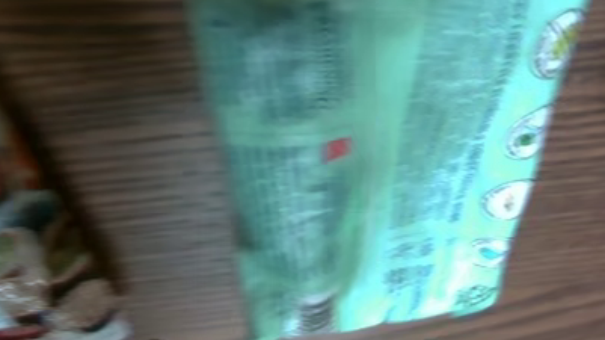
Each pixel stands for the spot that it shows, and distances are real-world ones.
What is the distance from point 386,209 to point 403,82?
3.2cm

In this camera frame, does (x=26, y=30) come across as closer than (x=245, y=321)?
Yes

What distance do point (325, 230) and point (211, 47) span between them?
5.1 cm

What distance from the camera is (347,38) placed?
0.301 ft

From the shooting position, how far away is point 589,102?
5.30 inches

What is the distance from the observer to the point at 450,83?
0.323 feet

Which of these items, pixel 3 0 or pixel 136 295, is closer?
pixel 3 0

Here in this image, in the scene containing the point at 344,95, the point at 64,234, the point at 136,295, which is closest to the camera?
the point at 344,95

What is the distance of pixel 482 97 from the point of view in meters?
0.10

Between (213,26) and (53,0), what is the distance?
0.136 feet

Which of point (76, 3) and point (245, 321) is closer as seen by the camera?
point (76, 3)

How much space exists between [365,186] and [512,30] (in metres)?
0.04

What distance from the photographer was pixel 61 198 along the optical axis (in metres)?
0.13

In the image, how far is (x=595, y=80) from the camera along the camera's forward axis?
0.13 meters

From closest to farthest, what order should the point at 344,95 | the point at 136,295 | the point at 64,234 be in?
the point at 344,95 < the point at 64,234 < the point at 136,295

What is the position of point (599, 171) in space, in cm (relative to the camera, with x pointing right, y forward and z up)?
(8.8, 14.9, -0.1)

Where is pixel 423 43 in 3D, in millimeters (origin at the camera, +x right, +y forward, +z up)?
(22, 93, 23)

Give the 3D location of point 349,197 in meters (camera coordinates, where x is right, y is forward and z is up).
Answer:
(0.011, 0.113, -0.006)

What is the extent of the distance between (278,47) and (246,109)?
1.4 cm

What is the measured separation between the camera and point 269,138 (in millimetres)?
103

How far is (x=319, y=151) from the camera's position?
10.6 cm

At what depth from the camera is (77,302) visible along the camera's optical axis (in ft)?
0.43

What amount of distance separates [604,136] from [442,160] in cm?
6.3
